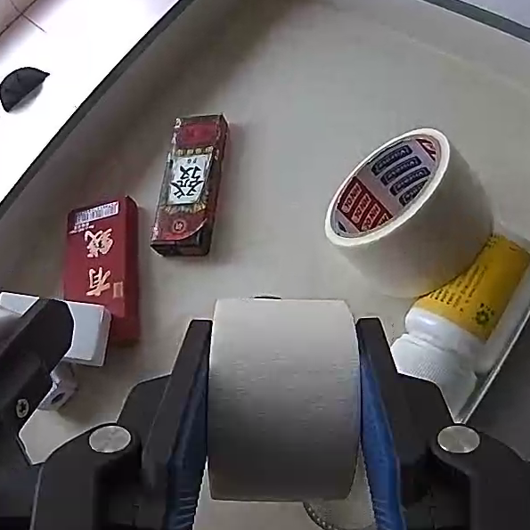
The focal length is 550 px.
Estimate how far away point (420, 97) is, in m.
0.242
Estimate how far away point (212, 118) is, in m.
0.247
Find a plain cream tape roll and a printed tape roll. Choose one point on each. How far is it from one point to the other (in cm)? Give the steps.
Plain cream tape roll: at (281, 411), depth ≈ 10.5 cm
Printed tape roll: at (411, 217), depth ≈ 15.8 cm
Gap across the image ≈ 5.3 cm
Depth gap = 15.8 - 10.5 = 5.3 cm
Total distance = sqrt(gap across the image^2 + depth gap^2) = sqrt(5.3^2 + 5.3^2) = 7.5 cm
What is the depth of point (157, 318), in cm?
21.9
